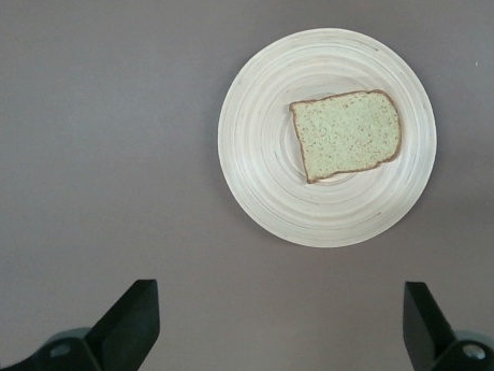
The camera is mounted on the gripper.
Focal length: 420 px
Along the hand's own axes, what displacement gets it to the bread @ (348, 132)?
6.8 centimeters to the right / 4.7 centimeters up / 43.4 centimeters forward
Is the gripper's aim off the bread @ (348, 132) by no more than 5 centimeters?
no
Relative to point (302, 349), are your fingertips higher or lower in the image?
higher
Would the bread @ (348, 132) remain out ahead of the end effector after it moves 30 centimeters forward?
yes
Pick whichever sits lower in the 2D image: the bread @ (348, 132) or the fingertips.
the fingertips
